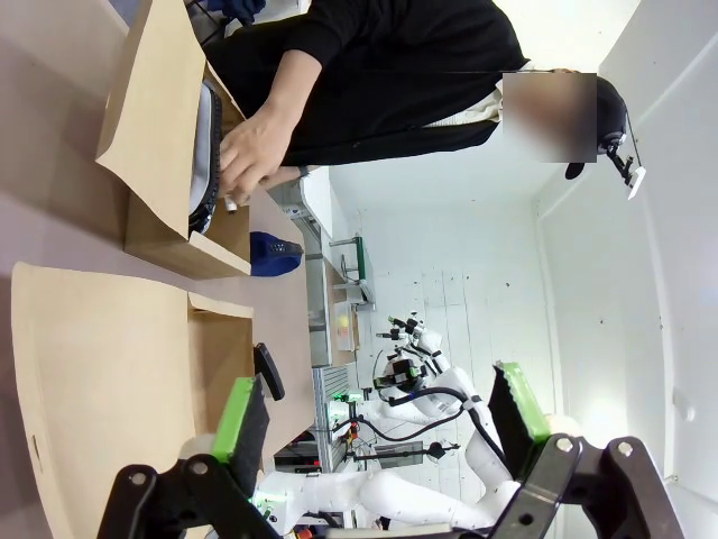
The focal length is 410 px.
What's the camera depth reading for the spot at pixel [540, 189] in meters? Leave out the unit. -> 3.11
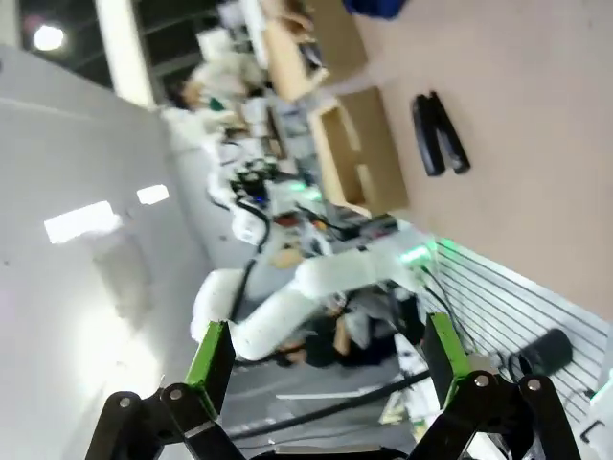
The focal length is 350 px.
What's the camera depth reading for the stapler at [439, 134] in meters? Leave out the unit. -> 0.44
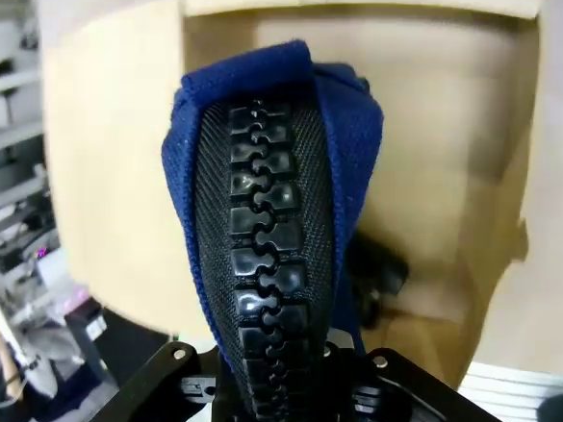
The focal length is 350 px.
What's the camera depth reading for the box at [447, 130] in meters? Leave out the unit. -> 0.21
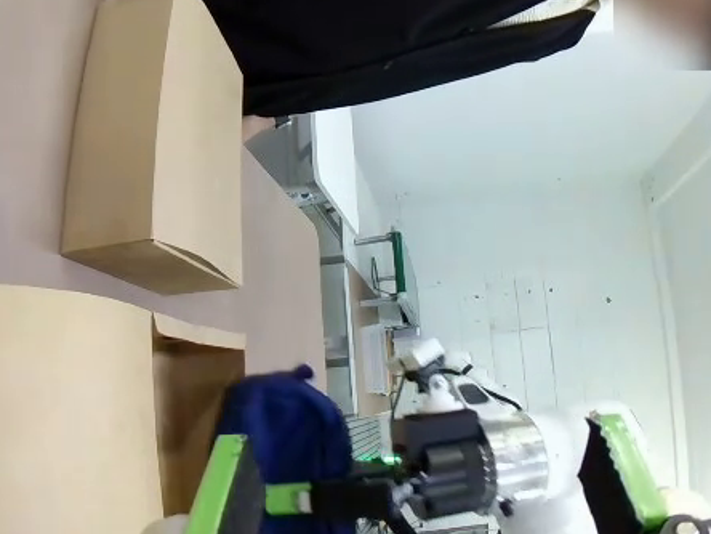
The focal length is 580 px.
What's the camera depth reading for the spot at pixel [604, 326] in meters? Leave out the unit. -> 3.00
